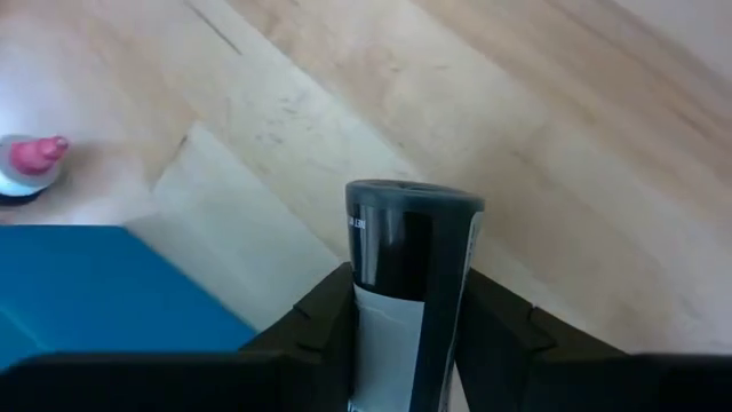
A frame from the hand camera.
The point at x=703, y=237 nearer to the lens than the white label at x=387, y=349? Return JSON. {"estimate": false}
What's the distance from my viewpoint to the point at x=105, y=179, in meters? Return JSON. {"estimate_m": 0.184}
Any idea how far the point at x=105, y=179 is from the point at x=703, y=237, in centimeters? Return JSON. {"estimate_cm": 24.7}
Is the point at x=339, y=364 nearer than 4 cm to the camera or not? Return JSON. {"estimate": false}
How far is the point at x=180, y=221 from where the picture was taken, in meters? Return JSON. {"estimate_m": 0.173}
